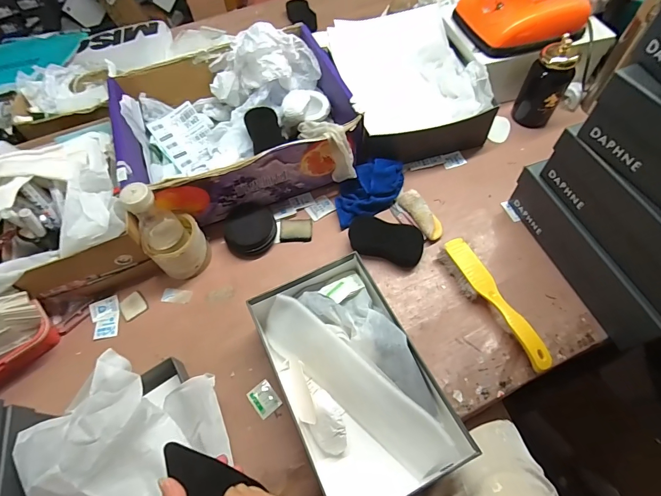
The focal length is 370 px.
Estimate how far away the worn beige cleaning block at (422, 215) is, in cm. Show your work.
Edges: (402, 191), (440, 238)
Real span parallel to the image plane ≈ 10.9 cm
Apparent span = sqrt((440 - 402)^2 + (238 - 191)^2) = 60 px
Distance = focal length * real span / apparent span = 370 * 10.9 / 60 = 67.2 cm
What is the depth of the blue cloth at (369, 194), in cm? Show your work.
Edges: (335, 205), (403, 172)
Real span parallel to the image plane ≈ 14.0 cm
Apparent span = sqrt((403 - 335)^2 + (205 - 172)^2) = 76 px
Distance = focal length * real span / apparent span = 370 * 14.0 / 76 = 68.2 cm
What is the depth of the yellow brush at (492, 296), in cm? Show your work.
Edges: (451, 239), (548, 369)
Real span parallel to the image plane ≈ 25.0 cm
Apparent span = sqrt((548 - 451)^2 + (369 - 239)^2) = 162 px
Distance = focal length * real span / apparent span = 370 * 25.0 / 162 = 57.1 cm
